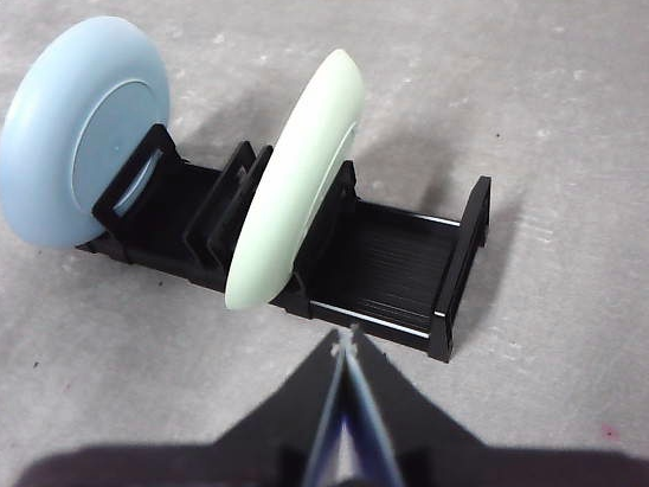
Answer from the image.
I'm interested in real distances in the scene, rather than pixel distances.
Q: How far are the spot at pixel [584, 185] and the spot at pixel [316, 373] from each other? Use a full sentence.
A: The distance separating the spot at pixel [584, 185] and the spot at pixel [316, 373] is roughly 416 millimeters.
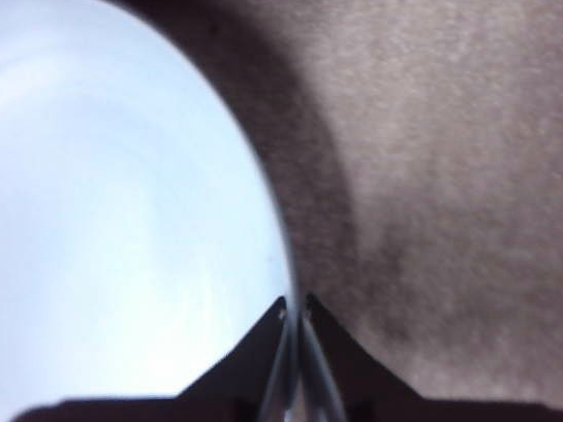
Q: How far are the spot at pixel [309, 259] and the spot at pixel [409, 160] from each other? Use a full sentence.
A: The distance separating the spot at pixel [309, 259] and the spot at pixel [409, 160] is roughly 44 millimeters.
